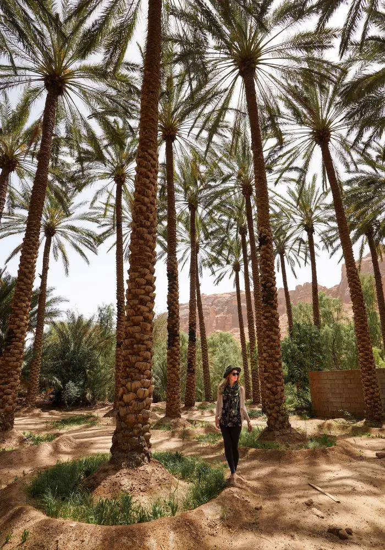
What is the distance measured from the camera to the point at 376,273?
766 inches

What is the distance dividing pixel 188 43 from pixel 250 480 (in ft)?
40.3

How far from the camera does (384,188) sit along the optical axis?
54.9 feet

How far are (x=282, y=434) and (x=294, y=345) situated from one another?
845 centimetres

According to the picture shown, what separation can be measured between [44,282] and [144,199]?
16567 mm

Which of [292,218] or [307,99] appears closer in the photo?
[307,99]

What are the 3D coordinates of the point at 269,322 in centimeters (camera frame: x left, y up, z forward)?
(-225, -137, 945)

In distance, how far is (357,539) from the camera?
3514 millimetres

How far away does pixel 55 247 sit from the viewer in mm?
23062

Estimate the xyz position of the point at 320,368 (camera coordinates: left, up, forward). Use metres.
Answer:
(-6.86, -5.00, 17.39)

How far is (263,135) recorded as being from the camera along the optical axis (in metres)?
15.2

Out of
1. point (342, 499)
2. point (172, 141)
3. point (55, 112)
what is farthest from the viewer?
point (172, 141)

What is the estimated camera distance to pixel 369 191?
17.1m

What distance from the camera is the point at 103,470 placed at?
4.81m

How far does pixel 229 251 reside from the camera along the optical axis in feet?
81.5

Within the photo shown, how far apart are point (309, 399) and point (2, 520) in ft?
56.6

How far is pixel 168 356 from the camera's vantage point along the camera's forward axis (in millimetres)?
12586

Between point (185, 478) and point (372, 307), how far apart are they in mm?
33505

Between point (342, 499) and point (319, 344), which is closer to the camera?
point (342, 499)

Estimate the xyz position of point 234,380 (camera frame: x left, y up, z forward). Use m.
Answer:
(-0.71, -1.80, 5.51)

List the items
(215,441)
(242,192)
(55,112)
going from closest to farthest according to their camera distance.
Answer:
(215,441) < (55,112) < (242,192)

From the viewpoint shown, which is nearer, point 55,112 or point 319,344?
point 55,112

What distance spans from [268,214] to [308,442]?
6.46 m
